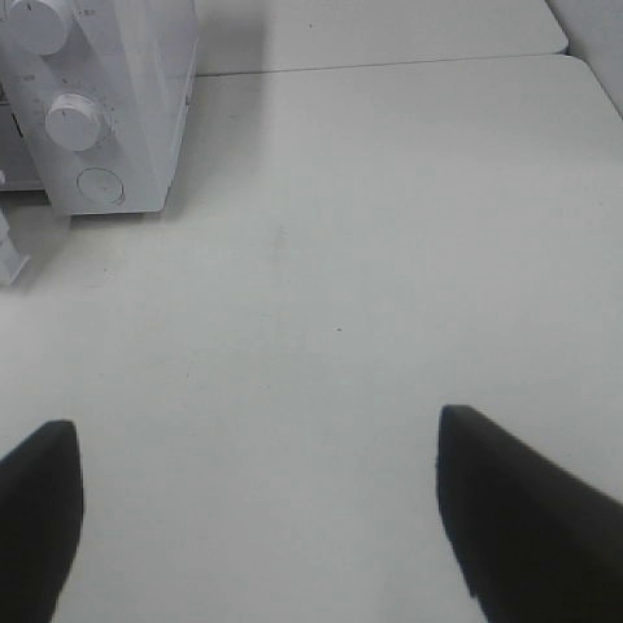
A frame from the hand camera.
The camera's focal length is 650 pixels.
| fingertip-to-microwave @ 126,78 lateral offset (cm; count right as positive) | -7.9 |
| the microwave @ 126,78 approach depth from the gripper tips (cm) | 36.5 |
